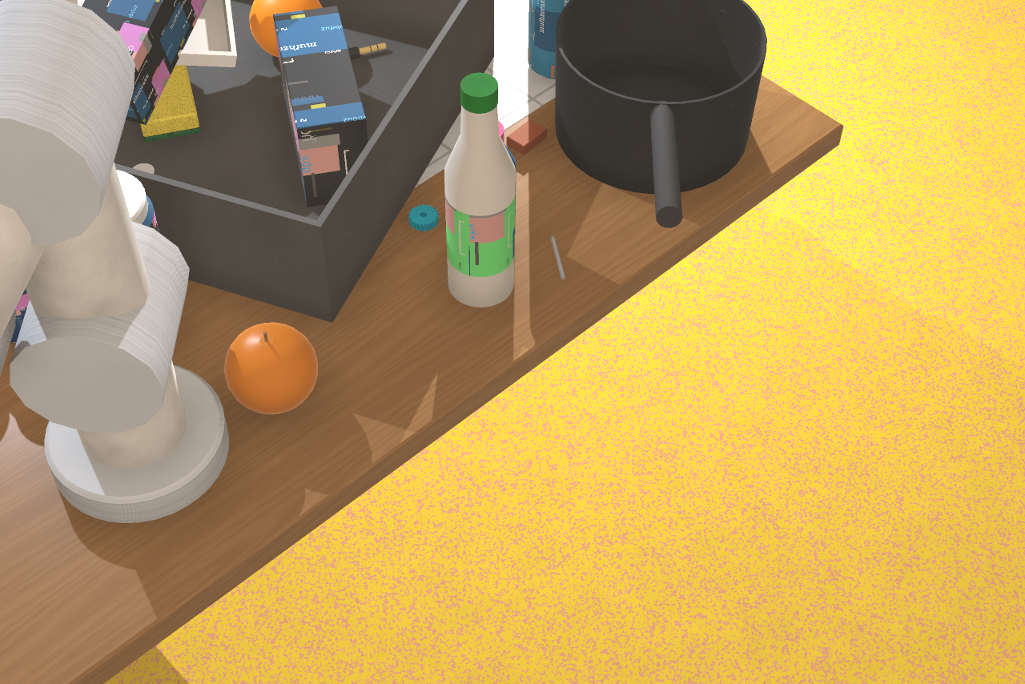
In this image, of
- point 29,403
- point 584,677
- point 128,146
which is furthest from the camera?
point 584,677

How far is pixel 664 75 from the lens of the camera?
5.034ft

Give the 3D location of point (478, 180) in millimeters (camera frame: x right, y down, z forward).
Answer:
(-28, -133, 1216)

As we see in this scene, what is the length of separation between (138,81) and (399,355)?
35.5 centimetres

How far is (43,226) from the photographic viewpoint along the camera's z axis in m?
0.936

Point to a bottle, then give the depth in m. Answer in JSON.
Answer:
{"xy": [480, 201], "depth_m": 1.228}

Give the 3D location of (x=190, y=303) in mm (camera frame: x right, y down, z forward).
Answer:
(-289, -34, 1327)

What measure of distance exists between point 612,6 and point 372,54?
0.259m

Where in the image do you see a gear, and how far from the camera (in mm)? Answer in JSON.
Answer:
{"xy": [423, 218], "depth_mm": 1389}

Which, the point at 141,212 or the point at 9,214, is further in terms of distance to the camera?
the point at 141,212

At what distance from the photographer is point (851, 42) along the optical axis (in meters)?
2.725

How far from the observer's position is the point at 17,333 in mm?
1279

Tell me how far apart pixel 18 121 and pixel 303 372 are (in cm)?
39.2

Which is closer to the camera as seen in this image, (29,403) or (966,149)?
(29,403)

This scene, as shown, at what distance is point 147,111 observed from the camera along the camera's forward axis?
1.389 metres

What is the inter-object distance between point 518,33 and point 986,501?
0.984 m

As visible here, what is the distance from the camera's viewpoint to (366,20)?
157.8cm

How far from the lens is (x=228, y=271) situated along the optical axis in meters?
1.314

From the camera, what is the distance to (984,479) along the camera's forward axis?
209.0 cm
